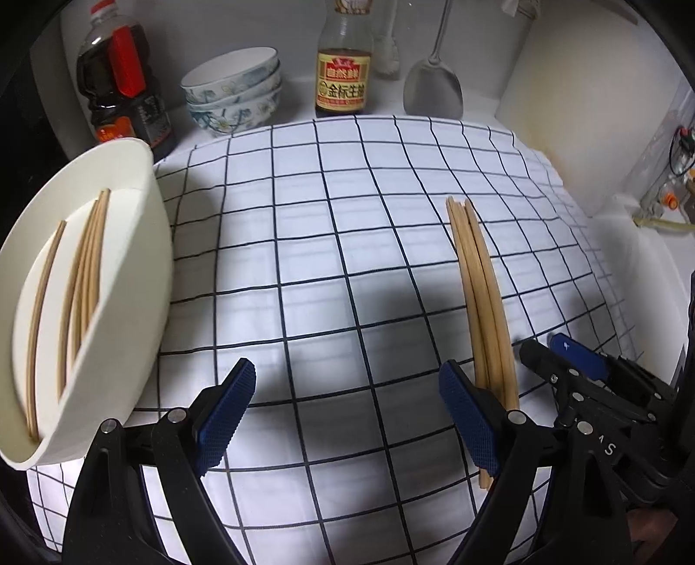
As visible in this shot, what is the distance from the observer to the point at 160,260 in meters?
0.14

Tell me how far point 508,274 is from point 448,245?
62 mm

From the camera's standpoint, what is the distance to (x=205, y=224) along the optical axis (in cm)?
20.0

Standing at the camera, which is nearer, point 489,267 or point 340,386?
point 340,386

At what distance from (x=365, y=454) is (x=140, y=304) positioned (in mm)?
150

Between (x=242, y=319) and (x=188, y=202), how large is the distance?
5.38 inches

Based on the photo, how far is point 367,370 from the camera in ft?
0.52

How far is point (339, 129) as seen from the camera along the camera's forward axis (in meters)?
0.25

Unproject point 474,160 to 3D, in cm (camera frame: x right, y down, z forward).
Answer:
(15.6, -16.0, 27.2)

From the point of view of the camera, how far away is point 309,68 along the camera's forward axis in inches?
11.00

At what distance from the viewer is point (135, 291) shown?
10.5 cm

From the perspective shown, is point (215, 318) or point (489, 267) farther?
point (489, 267)

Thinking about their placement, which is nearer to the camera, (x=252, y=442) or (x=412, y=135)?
(x=252, y=442)

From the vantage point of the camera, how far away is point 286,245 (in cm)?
19.6

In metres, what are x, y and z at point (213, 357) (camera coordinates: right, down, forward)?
(-0.085, 0.042, 0.152)

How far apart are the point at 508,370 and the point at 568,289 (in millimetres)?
132

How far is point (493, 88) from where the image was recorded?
0.33 m

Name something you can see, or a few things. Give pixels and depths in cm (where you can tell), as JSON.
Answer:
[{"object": "white board", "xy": [578, 109]}, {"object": "soy sauce bottle", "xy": [343, 74], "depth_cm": 22.7}, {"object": "red cap", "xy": [122, 87]}, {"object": "white plate", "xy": [130, 326], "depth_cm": 10.3}, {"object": "metal spatula", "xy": [432, 91], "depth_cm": 26.0}]
